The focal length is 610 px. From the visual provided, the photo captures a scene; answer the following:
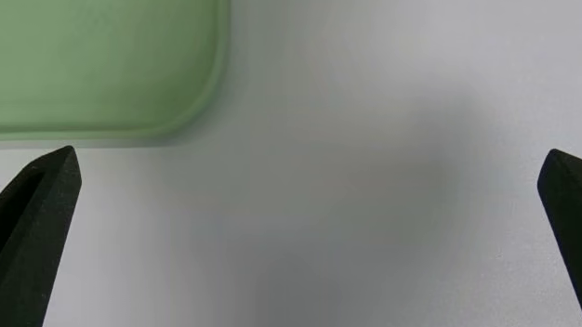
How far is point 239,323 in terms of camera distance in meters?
0.230

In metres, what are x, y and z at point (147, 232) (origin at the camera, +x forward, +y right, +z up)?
(0.240, -0.058, -0.028)

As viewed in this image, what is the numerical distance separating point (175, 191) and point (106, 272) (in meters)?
0.046

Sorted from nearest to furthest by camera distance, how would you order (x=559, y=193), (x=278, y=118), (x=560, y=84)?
(x=559, y=193)
(x=560, y=84)
(x=278, y=118)

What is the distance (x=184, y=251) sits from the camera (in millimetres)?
236

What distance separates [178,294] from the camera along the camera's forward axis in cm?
23.7

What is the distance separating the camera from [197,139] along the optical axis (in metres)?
0.237

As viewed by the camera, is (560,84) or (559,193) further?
(560,84)

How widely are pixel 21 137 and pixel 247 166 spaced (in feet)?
0.334

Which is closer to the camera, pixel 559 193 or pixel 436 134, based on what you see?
pixel 559 193

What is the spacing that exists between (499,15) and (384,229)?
0.275ft

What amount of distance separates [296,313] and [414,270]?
1.84 inches

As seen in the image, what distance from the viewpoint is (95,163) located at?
0.810ft

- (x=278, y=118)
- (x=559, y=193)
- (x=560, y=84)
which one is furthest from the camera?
(x=278, y=118)

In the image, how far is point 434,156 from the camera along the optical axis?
0.216 metres

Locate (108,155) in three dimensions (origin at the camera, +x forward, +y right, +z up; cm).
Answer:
(24.5, -7.6, 0.3)

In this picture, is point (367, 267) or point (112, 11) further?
point (112, 11)

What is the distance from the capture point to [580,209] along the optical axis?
10.6cm

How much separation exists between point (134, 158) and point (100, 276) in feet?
0.169

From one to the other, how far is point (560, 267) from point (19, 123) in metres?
0.219

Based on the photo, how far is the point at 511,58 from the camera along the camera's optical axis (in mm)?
212

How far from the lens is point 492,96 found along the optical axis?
213 millimetres

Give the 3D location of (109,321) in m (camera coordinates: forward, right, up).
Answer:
(0.243, -0.076, -0.066)
